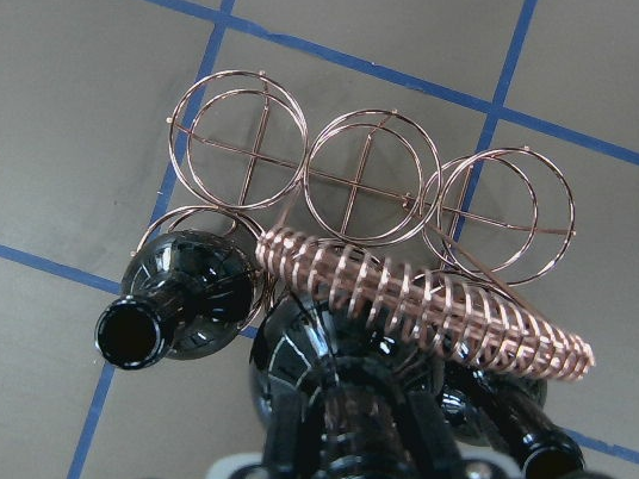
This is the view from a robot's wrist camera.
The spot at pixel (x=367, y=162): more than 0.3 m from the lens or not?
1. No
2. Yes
2
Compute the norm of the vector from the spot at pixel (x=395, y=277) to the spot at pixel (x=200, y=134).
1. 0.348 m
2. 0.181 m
1
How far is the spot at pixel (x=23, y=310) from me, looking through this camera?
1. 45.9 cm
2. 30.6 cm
1
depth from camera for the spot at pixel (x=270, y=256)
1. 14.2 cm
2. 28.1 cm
1
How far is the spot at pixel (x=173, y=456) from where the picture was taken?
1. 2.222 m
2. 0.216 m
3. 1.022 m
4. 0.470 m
4
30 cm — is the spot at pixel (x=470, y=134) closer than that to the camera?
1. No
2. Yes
1
